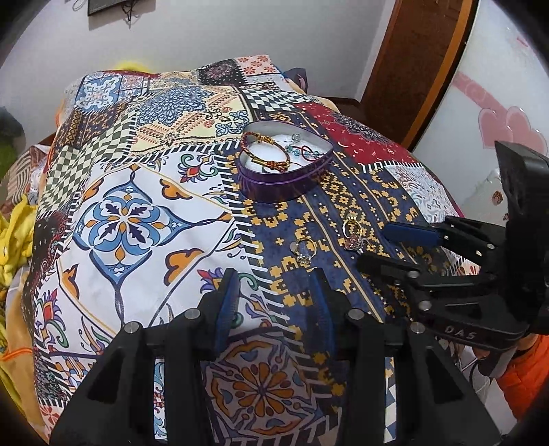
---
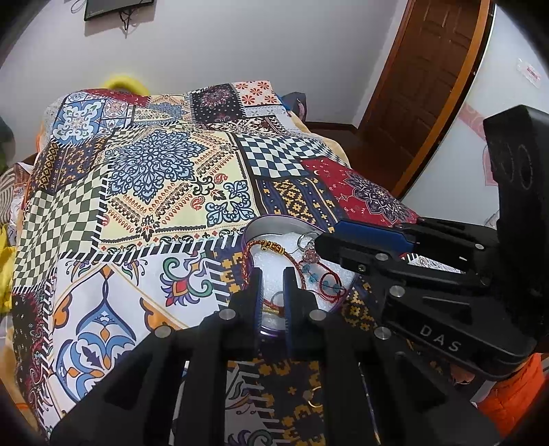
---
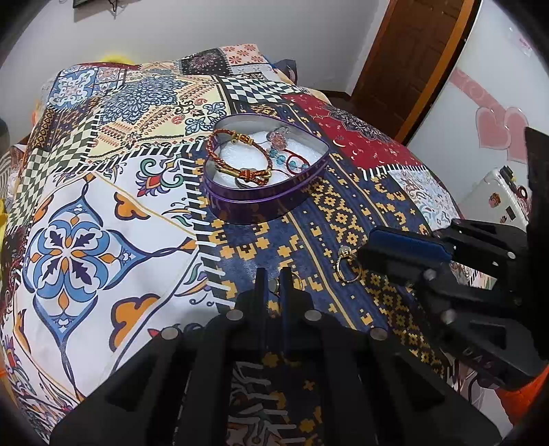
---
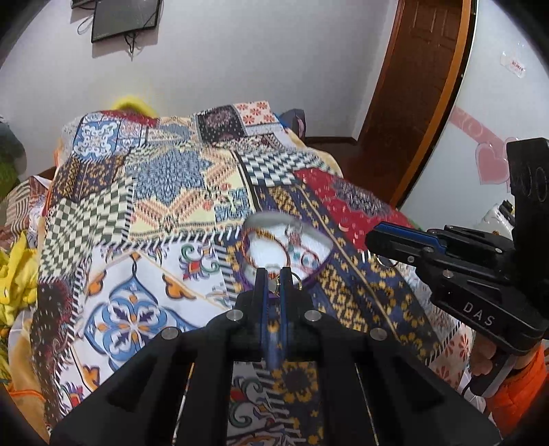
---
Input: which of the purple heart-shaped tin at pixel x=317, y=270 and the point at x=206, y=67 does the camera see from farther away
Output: the point at x=206, y=67
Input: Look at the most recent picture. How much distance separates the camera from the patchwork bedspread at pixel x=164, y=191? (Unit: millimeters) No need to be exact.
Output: ~260 millimetres
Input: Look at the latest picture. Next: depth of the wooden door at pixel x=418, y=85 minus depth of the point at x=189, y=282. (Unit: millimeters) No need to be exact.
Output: ~975 millimetres
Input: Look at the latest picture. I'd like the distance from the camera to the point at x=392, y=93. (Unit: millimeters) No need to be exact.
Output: ~1429 millimetres
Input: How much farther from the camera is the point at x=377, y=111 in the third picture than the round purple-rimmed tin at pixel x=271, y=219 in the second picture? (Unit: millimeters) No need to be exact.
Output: 1390 millimetres
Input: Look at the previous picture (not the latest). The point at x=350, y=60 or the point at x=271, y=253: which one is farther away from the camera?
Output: the point at x=350, y=60
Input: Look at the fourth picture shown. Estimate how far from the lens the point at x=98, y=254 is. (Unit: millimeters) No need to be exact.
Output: ~166 millimetres
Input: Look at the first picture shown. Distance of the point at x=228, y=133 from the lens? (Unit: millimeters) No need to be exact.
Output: ~246 millimetres
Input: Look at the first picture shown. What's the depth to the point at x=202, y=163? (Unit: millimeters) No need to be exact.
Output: ~216 millimetres
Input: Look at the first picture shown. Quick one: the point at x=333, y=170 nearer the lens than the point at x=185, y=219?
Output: no
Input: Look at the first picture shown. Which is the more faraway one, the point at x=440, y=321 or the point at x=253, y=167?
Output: the point at x=253, y=167
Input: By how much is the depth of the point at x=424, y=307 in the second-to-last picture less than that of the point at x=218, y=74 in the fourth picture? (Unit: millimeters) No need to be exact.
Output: 981 millimetres
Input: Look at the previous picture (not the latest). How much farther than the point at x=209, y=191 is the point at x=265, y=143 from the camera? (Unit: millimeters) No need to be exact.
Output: ~41 millimetres
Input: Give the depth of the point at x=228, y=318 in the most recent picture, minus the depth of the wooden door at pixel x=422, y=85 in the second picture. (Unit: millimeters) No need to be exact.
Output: -1047 millimetres
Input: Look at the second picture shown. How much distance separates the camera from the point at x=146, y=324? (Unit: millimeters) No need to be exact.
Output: ~123 millimetres
